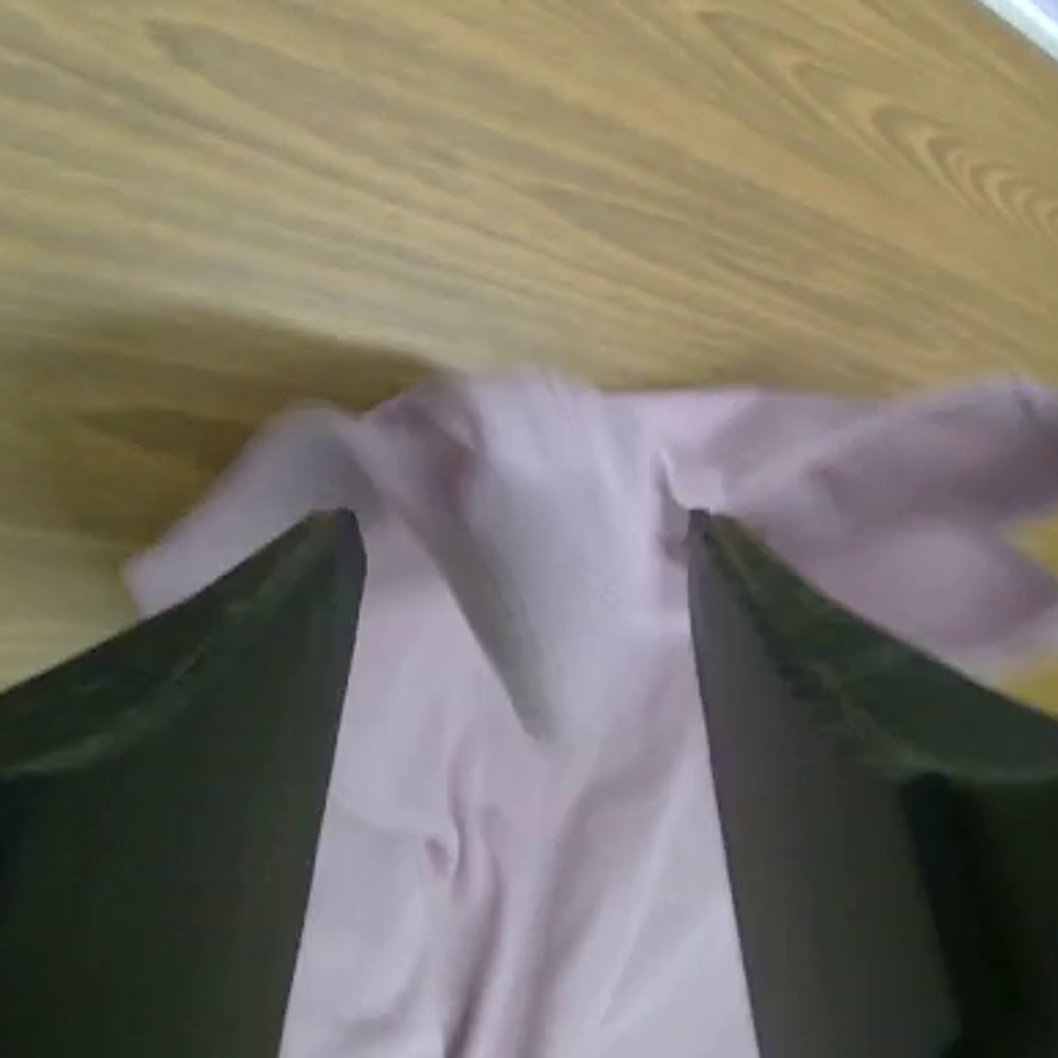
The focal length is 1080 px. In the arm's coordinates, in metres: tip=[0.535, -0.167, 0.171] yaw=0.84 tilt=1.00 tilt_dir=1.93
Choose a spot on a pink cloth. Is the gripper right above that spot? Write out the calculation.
Pink cloth: pixel (522, 867)
Spot straight below the gripper: (194, 459)
Error right in the picture: about 0.100 m
Error up in the picture: about -0.135 m
Picture right, in the arm's axes = (cos(yaw), sin(yaw)) = (cos(0.84), sin(0.84)) = (0.667, 0.745)
Picture up, in the arm's axes = (-sin(yaw), cos(yaw)) = (-0.745, 0.667)
Move = error right * picture right + error up * picture up = 0.100 * (0.667, 0.745) + (-0.135) * (-0.745, 0.667) = (0.167, -0.016) m
Target = tip + move = (0.535, -0.167) + (0.167, -0.016) = (0.702, -0.183) m
Length of the move = sqrt(0.167^2 + (-0.016)^2) = 0.168 m
Lined up (within 0.02 m)? 0.168 >= 0.02, so no
